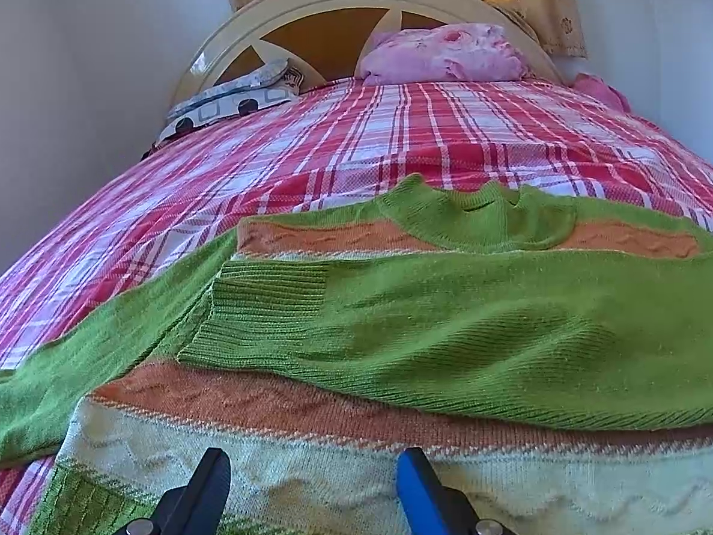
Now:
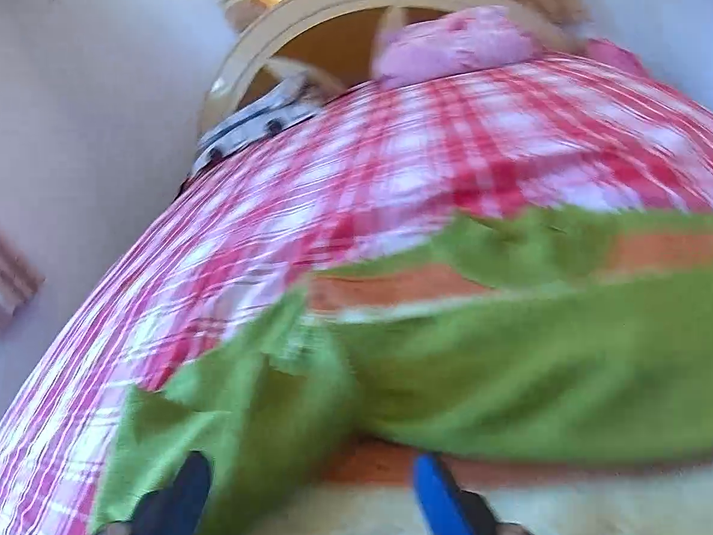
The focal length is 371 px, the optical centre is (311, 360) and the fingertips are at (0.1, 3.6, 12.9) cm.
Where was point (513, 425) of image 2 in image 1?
[454, 377]
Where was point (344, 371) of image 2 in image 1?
[265, 307]
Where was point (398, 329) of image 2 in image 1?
[329, 272]
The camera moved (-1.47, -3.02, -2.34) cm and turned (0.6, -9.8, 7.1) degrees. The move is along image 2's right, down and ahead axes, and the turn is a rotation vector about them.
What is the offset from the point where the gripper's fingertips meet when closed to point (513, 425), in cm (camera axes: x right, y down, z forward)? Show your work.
In image 1: (454, 377)
Lens distortion: too large to triangulate
Depth ≈ 13.6 cm
Right of the camera ≈ 8.4 cm
Down from the camera ≈ 2.7 cm
From the fingertips = (right, down, depth) − fingertips = (8.4, 2.7, 13.6) − (0.1, 3.6, 12.9) = (8.3, -0.9, 0.7) cm
If I closed now, would that point be between the fingertips? no
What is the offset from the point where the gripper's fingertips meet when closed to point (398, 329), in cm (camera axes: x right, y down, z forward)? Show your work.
In image 1: (329, 272)
Lens distortion: small
Without the rotation = (329, 272) rotated by (-0.6, 9.8, -7.1) degrees = (382, 269)
Parallax in y = 269 − 329 = -60 px
Pixels from centre = 269 − 360 = -91 px
Depth = (focal length × move down − pixels from centre × move ahead) / parallax = (371 × (-3.02) − (-91) × (-2.34)) / (-60) = (-1120.42 − 212.94) / (-60) = -1333.36 / (-60) = 22.2 cm
Right of the camera = (x − centre x) × depth / focal length = (398 − 311) × 22.2 / 371 = 5.2 cm
Down from the camera = (y − centre y) × depth / focal length = (329 − 360) × 22.2 / 371 = -1.9 cm
From the fingertips = (right, down, depth) − fingertips = (5.2, -1.9, 22.2) − (0.1, 3.6, 12.9) = (5.1, -5.5, 9.3) cm
If I closed now, would that point be between the fingertips? no
